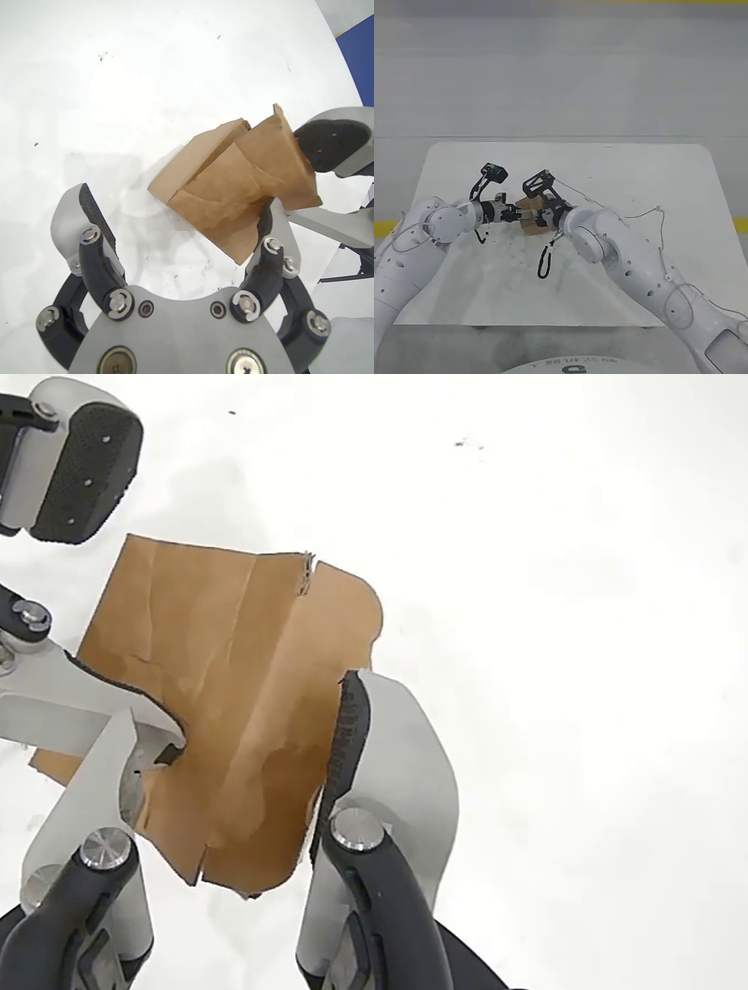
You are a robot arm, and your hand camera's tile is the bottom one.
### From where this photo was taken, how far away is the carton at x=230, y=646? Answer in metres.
0.136

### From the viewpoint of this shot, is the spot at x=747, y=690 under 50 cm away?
Yes.

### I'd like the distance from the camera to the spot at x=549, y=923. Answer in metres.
0.241

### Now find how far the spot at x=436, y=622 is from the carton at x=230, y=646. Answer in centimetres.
13.9

